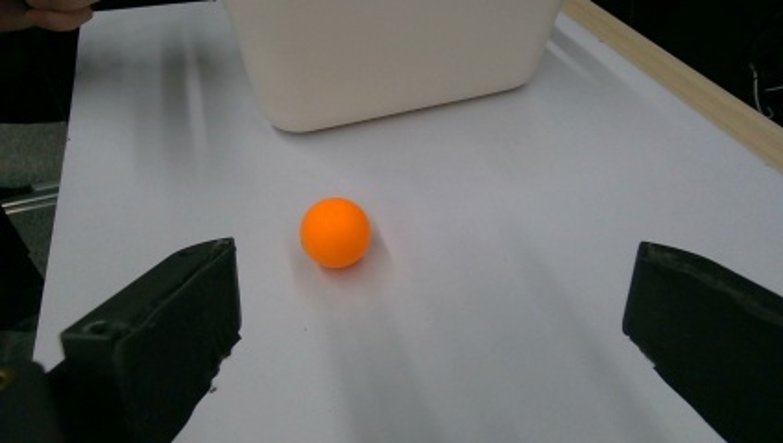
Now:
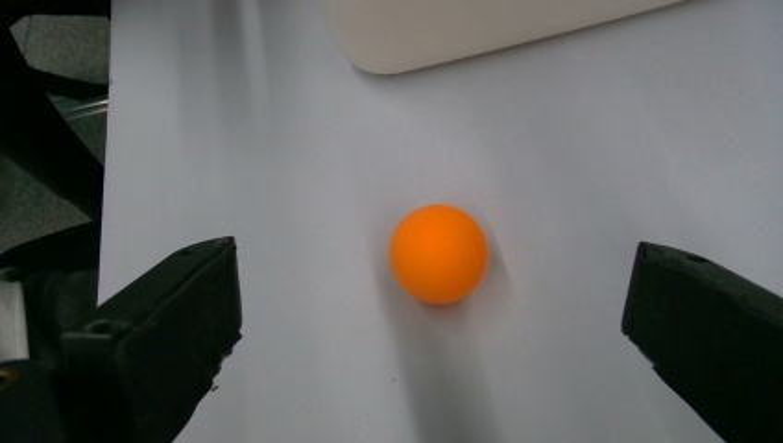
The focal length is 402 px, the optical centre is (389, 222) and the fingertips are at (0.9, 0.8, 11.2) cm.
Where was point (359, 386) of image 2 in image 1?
[280, 336]
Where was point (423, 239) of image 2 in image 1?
[324, 219]
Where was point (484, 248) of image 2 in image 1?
[368, 227]
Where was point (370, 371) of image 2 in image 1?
[288, 324]
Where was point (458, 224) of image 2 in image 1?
[349, 209]
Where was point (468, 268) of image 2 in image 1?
[357, 239]
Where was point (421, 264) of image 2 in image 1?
[323, 237]
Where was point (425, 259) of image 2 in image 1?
[325, 233]
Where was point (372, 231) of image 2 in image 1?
[288, 232]
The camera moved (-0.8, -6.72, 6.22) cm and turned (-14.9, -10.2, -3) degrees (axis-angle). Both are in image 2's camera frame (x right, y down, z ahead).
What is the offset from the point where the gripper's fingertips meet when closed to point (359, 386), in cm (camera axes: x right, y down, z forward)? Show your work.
Match in image 1: (280, 336)
Lens distortion: small
Corrected for the turn = (280, 336) rotated by (14.9, 10.2, 3) degrees = (354, 223)
Disparity in y = 223 - 386 = -163 px
Pixels from centre = 223 - 222 = 1 px
Depth = (focal length × move down - pixels from centre × move ahead) / disparity = (402 × (-6.72) - 1 × 6.22) / (-163) = (-2701.44 - 6.22) / (-163) = -2707.66 / (-163) = 16.6 cm
Right of the camera = (x - centre x) × depth / focal length = (359 - 389) × 16.6 / 402 = -1.2 cm
Down from the camera = (y - centre y) × depth / focal length = (386 - 222) × 16.6 / 402 = 6.8 cm
Offset = (right, down, depth) - fingertips = (-1.2, 6.8, 16.6) - (0.9, 0.8, 11.2) = (-2.1, 6.0, 5.4) cm
Between the fingers? no
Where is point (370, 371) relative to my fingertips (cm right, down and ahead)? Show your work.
Match in image 1: (288, 324)
Lens distortion: small
Corrected for the turn = (288, 324) rotated by (14.9, 10.2, 3) degrees = (362, 213)
Disparity in y = 213 - 371 = -158 px
Pixels from centre = 213 - 222 = -9 px
Depth = (focal length × move down - pixels from centre × move ahead) / disparity = (402 × (-6.72) - (-9) × 6.22) / (-158) = (-2701.44 - (-55.98)) / (-158) = -2645.46 / (-158) = 16.7 cm
Right of the camera = (x - centre x) × depth / focal length = (370 - 389) × 16.7 / 402 = -0.8 cm
Down from the camera = (y - centre y) × depth / focal length = (371 - 222) × 16.7 / 402 = 6.2 cm
Offset = (right, down, depth) - fingertips = (-0.8, 6.2, 16.7) - (0.9, 0.8, 11.2) = (-1.7, 5.4, 5.5) cm
Between the fingers? no
